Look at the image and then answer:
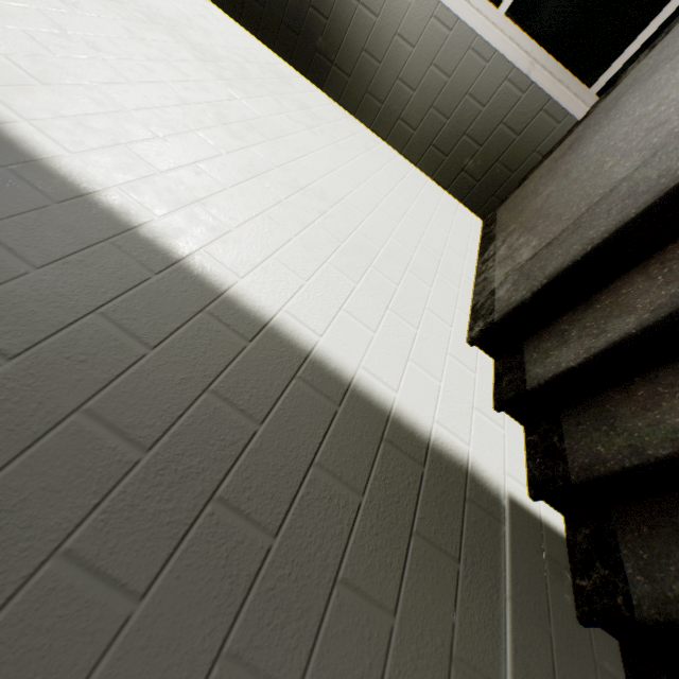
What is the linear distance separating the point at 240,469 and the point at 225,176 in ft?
4.01

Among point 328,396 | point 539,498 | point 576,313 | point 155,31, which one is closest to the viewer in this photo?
point 328,396

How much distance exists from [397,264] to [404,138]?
5.56ft

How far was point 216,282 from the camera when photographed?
1.09 metres

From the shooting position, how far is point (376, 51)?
257cm

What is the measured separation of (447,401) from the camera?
1316mm

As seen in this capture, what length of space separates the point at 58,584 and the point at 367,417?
30.3 inches

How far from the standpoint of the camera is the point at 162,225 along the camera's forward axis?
3.66 feet

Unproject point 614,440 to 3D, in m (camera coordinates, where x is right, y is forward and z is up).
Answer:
(0.88, 1.08, -0.32)

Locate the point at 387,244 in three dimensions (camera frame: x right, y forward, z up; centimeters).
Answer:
(26, 183, 51)

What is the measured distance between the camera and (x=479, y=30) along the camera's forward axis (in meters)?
2.29

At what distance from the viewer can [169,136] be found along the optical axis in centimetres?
142

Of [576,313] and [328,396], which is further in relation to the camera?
[576,313]

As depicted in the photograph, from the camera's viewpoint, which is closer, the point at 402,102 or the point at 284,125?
the point at 284,125

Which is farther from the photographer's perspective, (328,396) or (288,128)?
(288,128)

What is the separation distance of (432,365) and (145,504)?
3.55 ft

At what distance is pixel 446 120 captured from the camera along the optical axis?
2660 mm

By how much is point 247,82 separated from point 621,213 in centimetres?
222

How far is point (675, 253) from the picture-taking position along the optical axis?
1.11 metres

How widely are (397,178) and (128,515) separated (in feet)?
8.41

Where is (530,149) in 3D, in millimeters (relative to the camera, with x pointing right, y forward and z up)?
(1453, 2576, 1445)

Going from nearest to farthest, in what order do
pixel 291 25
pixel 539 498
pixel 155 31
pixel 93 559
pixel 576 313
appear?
pixel 93 559, pixel 539 498, pixel 576 313, pixel 155 31, pixel 291 25

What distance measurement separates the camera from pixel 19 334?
732 millimetres
